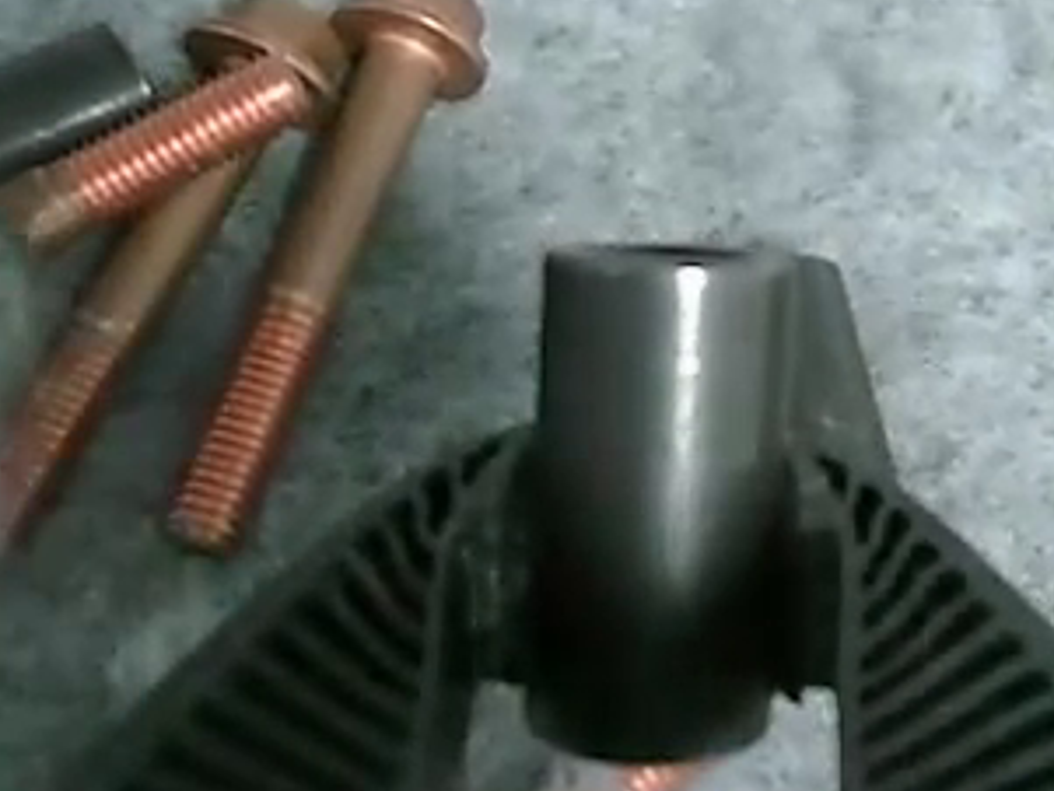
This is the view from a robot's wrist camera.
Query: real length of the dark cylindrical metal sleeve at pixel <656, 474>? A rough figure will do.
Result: 4 centimeters
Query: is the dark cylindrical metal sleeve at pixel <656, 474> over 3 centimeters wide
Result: no
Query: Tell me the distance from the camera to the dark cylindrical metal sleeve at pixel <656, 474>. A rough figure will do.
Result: 11 centimeters
